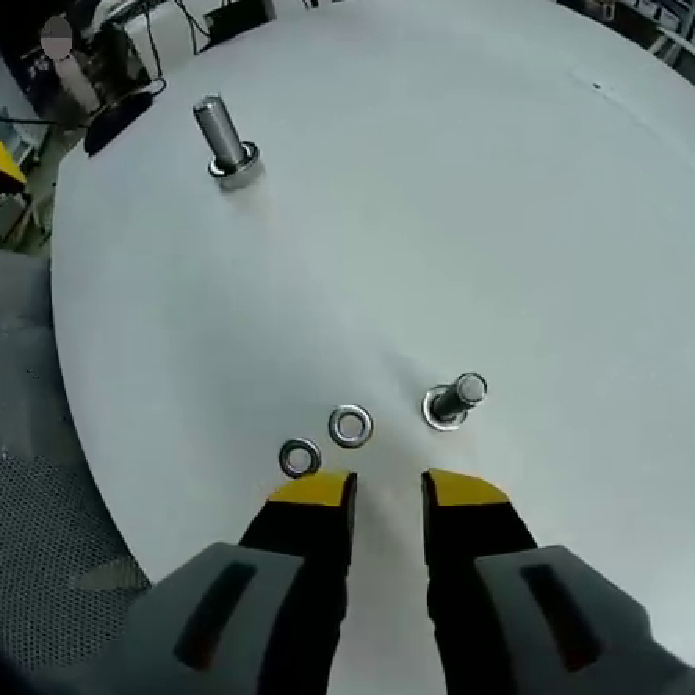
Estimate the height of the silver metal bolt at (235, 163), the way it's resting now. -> about 6.8 cm
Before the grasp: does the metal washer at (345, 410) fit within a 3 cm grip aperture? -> yep
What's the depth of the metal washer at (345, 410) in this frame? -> about 14.6 cm
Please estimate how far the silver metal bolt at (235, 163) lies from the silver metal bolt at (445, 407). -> about 19.2 cm
